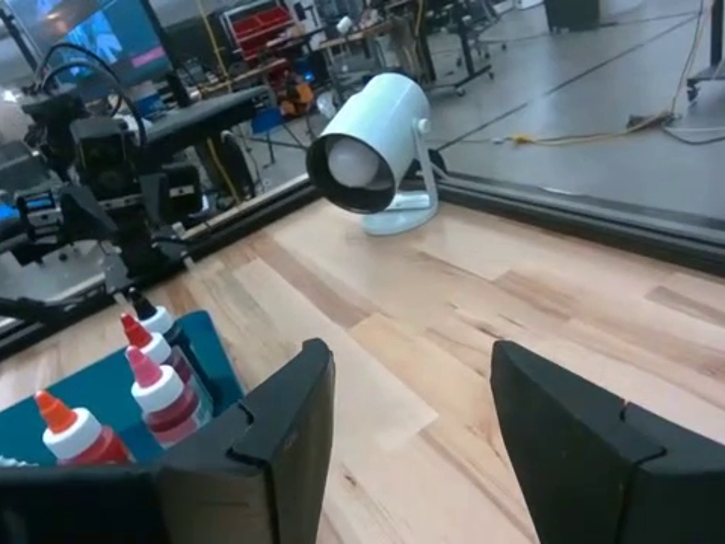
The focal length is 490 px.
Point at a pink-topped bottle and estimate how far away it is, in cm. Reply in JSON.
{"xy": [169, 401], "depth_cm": 29.3}
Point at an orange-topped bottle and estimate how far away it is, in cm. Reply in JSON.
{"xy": [85, 443], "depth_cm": 27.7}
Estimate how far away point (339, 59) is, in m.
3.915
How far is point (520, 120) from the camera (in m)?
3.414
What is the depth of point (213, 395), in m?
0.418
